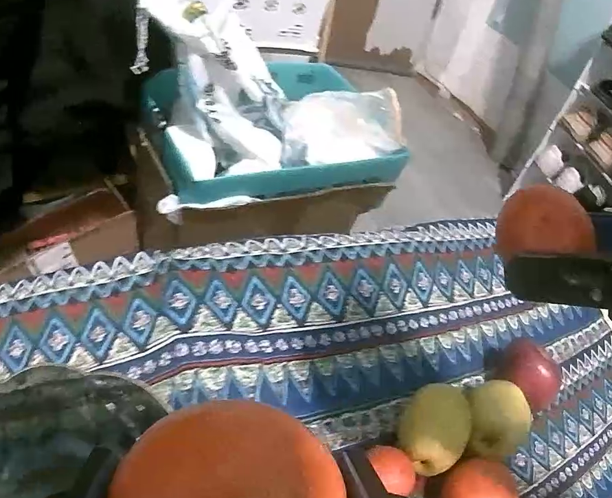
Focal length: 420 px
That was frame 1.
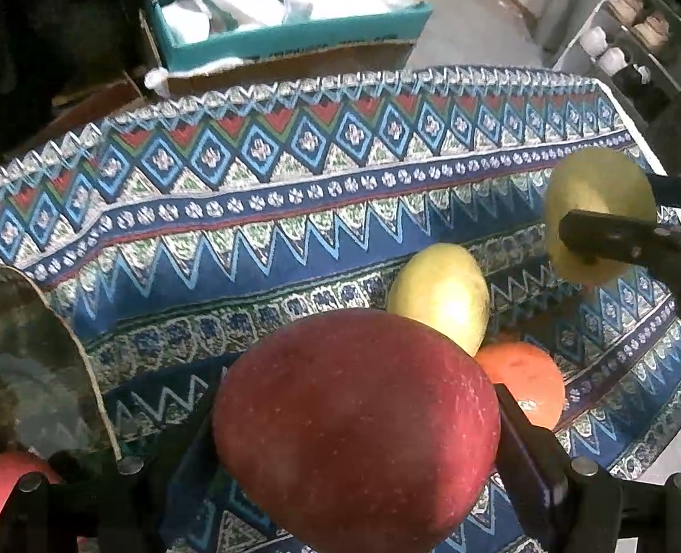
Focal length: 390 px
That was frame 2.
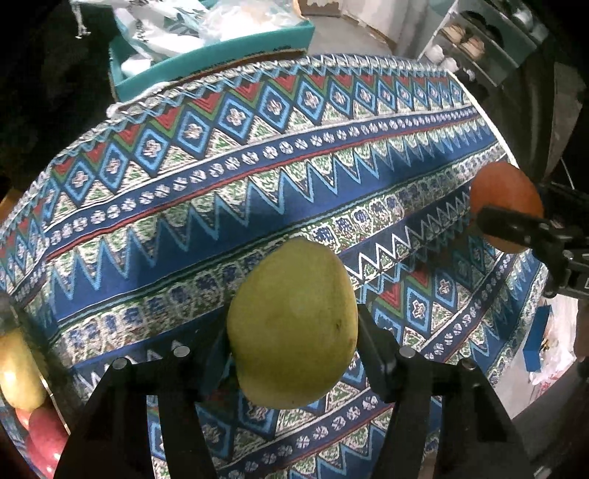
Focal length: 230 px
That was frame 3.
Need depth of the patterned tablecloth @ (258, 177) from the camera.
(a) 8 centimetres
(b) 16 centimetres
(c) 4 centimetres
(b) 16 centimetres
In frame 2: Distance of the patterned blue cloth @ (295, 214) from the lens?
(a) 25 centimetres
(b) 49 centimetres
(a) 25 centimetres
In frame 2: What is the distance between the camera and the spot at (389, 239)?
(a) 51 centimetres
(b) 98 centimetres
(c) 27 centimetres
(c) 27 centimetres
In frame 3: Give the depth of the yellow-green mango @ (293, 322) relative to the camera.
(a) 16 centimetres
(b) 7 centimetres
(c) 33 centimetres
(b) 7 centimetres
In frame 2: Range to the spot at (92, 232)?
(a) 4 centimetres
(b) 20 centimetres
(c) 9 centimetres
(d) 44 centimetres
(b) 20 centimetres
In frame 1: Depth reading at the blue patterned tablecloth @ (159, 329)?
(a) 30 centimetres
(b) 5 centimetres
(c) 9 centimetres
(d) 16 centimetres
(a) 30 centimetres
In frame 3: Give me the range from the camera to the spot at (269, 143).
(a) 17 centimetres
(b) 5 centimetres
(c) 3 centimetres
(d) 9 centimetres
(a) 17 centimetres
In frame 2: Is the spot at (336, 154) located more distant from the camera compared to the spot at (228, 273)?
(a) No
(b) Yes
(b) Yes
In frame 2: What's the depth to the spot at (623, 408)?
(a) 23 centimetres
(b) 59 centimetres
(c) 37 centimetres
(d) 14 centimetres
(a) 23 centimetres
